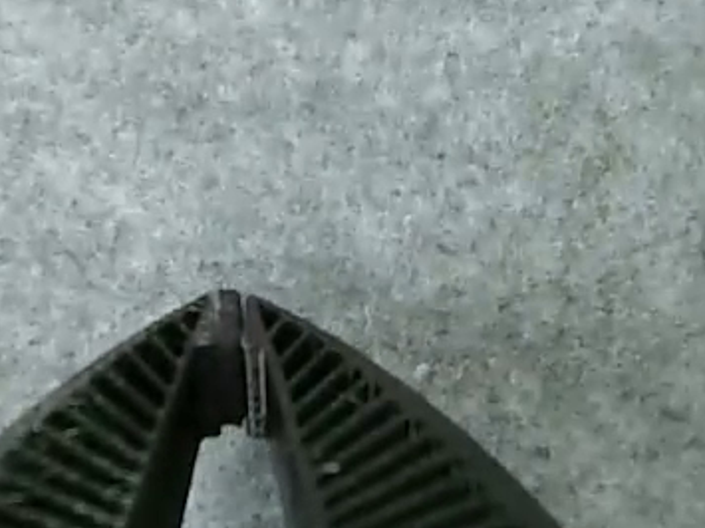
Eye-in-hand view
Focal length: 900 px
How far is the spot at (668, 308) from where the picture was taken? around 5.5 inches
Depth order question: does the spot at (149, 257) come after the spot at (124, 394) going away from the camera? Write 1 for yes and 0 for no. 1
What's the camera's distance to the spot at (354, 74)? around 5.5 inches
